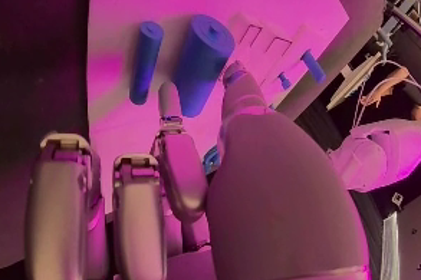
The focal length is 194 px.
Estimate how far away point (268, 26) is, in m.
0.162
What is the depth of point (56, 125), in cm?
12.2
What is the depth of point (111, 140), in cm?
17.2
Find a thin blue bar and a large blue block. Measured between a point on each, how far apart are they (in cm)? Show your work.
Thin blue bar: pixel (147, 60), depth ≈ 11.0 cm
Large blue block: pixel (204, 52), depth ≈ 11.7 cm
Offset across the image ≈ 3.5 cm
Depth offset = 11.7 - 11.0 = 0.7 cm
Distance = sqrt(offset across the image^2 + depth offset^2) = sqrt(3.5^2 + 0.7^2) = 3.6 cm
